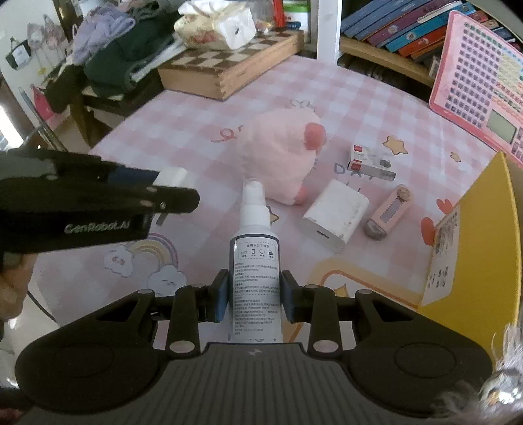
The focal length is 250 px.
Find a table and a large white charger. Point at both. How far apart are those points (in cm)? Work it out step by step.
Table: pixel (183, 111), depth ≈ 33.3 cm
Large white charger: pixel (337, 214), depth ≈ 19.4 cm
Offset across the image ≈ 23.4 cm
Depth offset = 33.3 - 19.4 = 13.9 cm
Straight-line distance = √(offset across the image² + depth offset²) = √(23.4² + 13.9²) = 27.2 cm
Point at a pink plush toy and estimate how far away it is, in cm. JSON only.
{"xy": [278, 154], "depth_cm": 18.3}
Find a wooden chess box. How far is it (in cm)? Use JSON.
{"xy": [229, 72], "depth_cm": 30.8}
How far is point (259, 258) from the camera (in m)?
0.13
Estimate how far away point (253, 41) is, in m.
0.36
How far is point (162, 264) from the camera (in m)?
0.21
